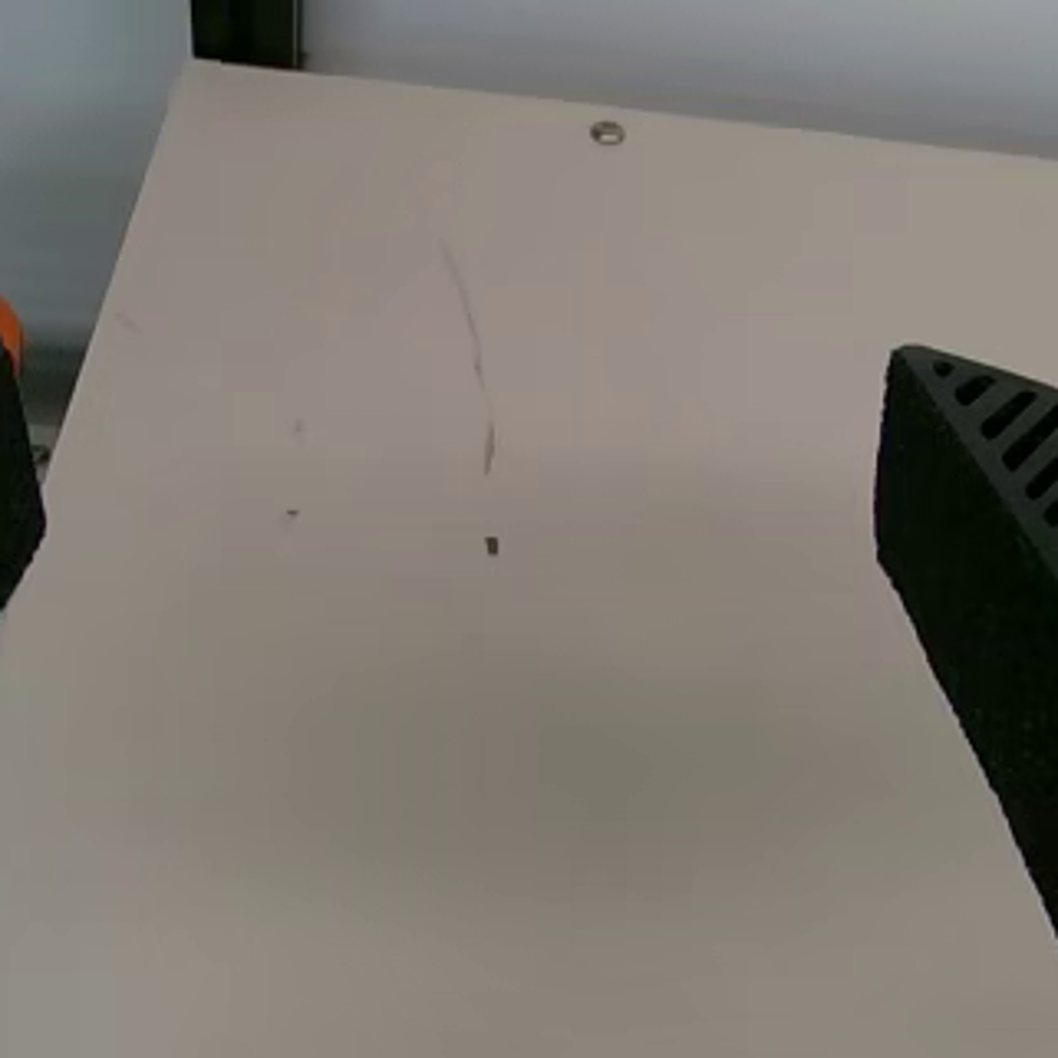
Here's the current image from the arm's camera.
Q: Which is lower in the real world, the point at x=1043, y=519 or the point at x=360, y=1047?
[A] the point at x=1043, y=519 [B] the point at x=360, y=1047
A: [B]
